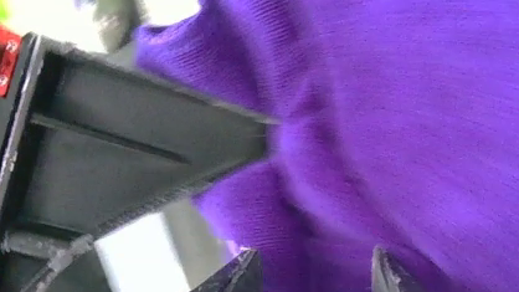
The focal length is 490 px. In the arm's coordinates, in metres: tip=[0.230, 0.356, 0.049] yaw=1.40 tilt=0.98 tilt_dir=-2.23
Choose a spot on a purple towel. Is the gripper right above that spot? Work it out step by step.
Purple towel: pixel (489, 78)
Spot straight below the gripper: (344, 250)
Offset right in the image ≈ 0.035 m
Offset up in the image ≈ 0.059 m
Image right, in the arm's axes = (cos(yaw), sin(yaw)) = (cos(1.40), sin(1.40)) = (0.170, 0.985)
Image up, in the arm's axes = (-sin(yaw), cos(yaw)) = (-0.985, 0.170)
Move = offset right * image right + offset up * image up = 0.035 * (0.170, 0.985) + 0.059 * (-0.985, 0.170) = (-0.052, 0.045) m
Target = tip + move = (0.230, 0.356) + (-0.052, 0.045) = (0.178, 0.401) m
Length of the move = sqrt((-0.052)^2 + 0.045^2) = 0.069 m
Lined up (within 0.02 m)? 0.069 >= 0.02, so no
